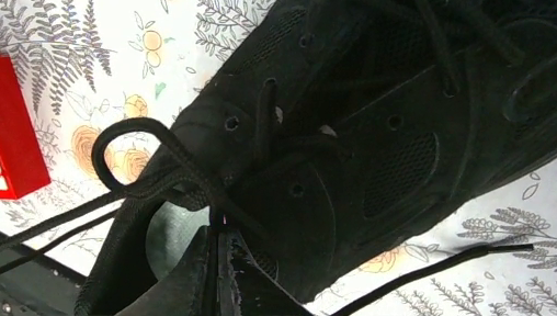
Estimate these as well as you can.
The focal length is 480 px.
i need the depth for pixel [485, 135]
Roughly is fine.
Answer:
14 cm
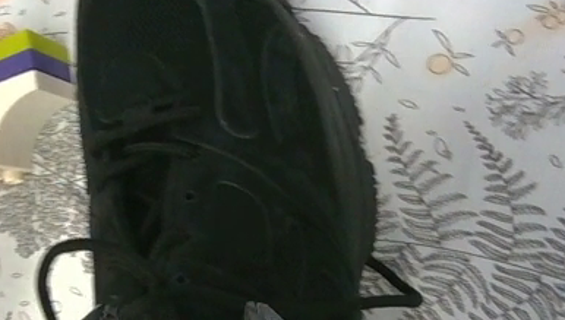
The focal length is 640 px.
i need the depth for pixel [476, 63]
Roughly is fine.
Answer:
27 cm
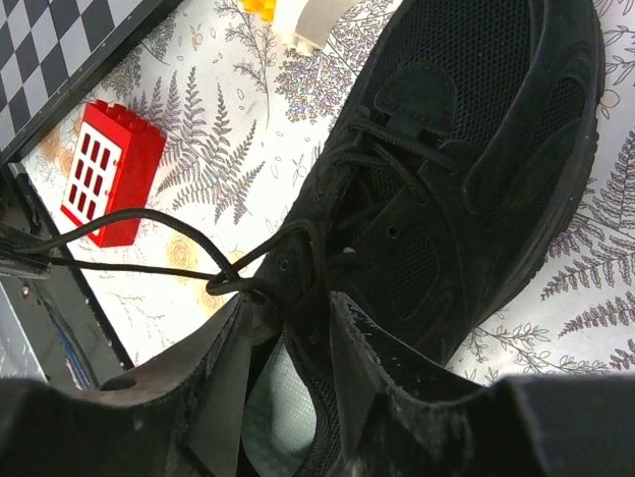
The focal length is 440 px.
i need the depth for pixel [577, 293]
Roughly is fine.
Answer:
20 cm
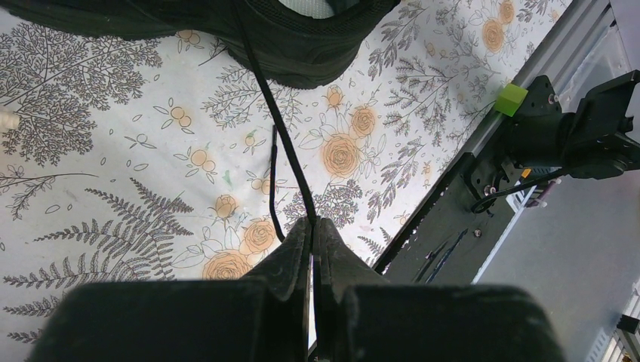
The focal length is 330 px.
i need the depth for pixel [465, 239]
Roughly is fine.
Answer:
39 cm
